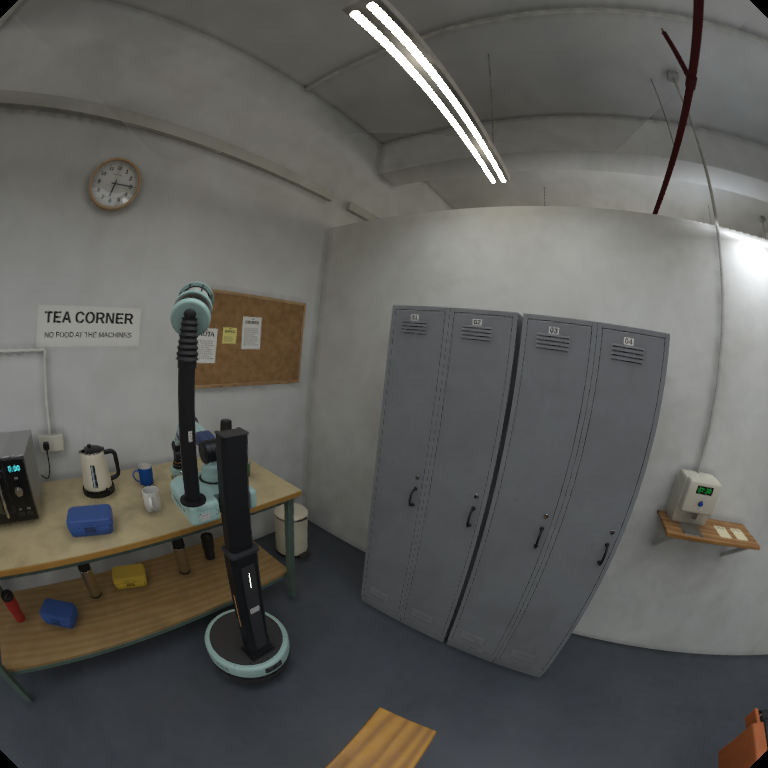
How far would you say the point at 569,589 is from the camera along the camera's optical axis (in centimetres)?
103.1

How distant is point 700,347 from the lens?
1009 mm

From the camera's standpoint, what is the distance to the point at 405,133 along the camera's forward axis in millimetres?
2367

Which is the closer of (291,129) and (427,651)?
(427,651)

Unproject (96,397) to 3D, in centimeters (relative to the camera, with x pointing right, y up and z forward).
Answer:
(-149.1, -7.0, 118.5)

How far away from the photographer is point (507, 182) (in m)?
2.971

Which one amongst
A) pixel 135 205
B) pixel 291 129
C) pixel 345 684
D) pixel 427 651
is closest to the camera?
pixel 345 684

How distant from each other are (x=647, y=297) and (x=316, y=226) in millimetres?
2254

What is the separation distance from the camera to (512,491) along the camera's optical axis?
1.200 metres

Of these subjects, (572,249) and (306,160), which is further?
(306,160)

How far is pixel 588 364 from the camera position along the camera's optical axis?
1.016 meters

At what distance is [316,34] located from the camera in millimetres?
1140

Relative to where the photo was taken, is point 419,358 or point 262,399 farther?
point 262,399

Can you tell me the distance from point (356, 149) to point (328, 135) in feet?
1.193

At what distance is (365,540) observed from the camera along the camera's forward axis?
226.3cm

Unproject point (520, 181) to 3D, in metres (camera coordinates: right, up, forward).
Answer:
(1.538, 2.282, 2.875)

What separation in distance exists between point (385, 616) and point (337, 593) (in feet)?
1.179

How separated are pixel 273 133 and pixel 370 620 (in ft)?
10.758

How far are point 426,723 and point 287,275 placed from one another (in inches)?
109.57

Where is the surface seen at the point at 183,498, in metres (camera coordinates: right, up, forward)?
(-0.632, -0.361, 0.827)

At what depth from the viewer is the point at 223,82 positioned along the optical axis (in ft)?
4.042

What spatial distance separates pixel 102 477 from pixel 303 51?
285.1 cm

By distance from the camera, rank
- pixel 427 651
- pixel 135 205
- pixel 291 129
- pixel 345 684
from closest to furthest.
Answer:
pixel 345 684 → pixel 135 205 → pixel 427 651 → pixel 291 129
